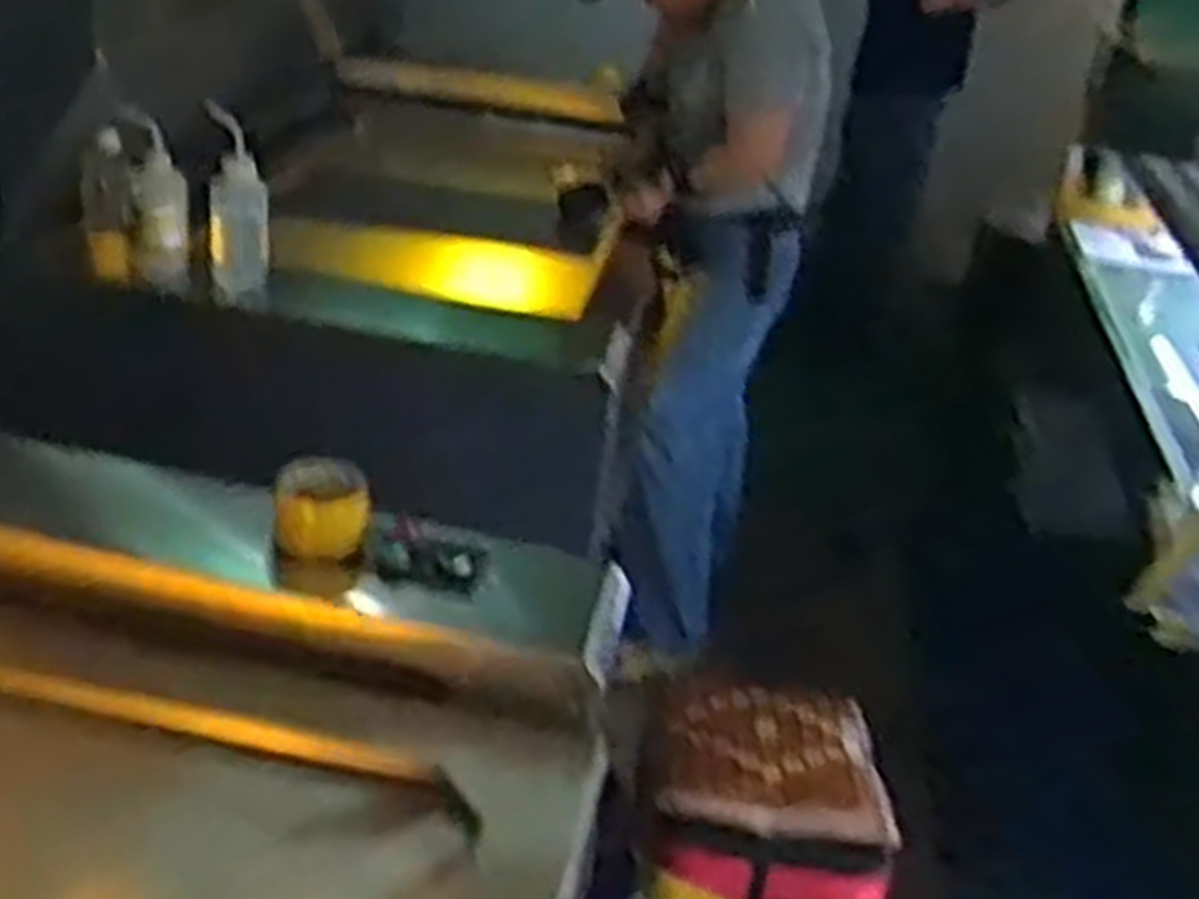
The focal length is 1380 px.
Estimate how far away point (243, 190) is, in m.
1.714
